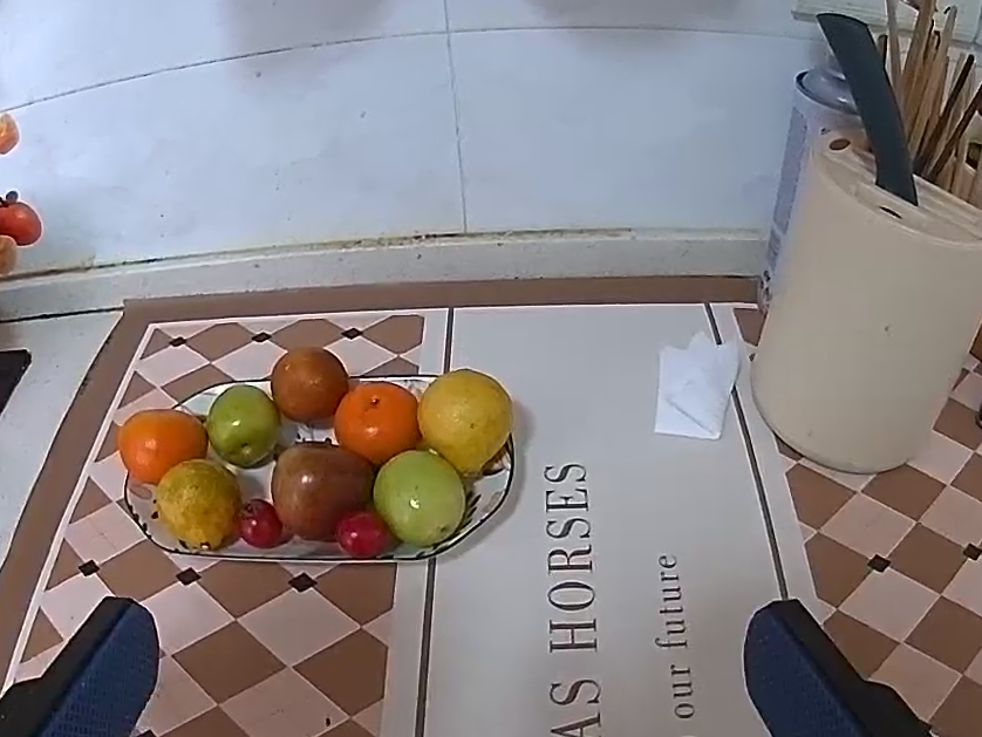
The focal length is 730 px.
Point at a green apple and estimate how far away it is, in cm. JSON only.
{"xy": [417, 489], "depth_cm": 42.8}
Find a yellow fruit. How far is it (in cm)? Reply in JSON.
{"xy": [463, 409], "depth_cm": 44.9}
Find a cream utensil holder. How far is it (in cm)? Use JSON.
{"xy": [879, 287], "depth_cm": 36.8}
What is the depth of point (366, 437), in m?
0.47
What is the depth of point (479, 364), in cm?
57.5
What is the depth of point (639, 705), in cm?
37.5
